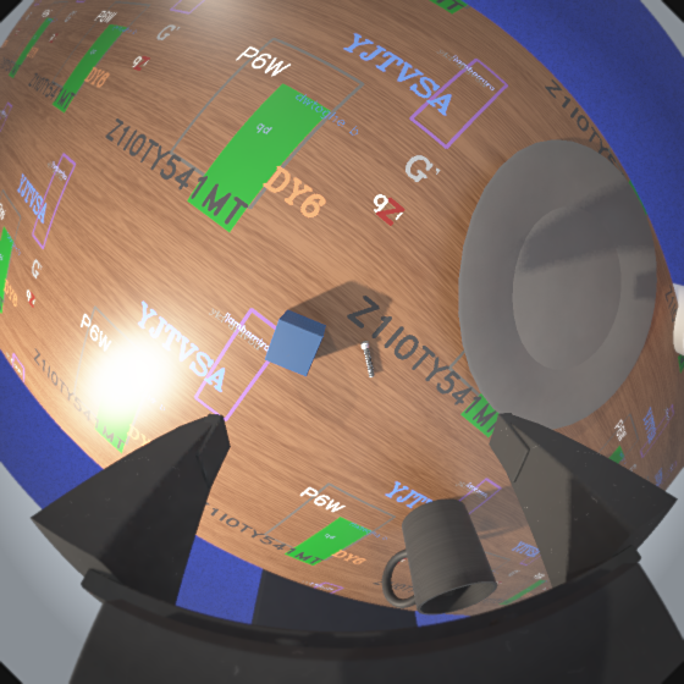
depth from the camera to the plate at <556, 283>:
18 cm.
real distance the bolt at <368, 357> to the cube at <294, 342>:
5 cm.
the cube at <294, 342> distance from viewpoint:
17 cm.
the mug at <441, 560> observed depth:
18 cm.
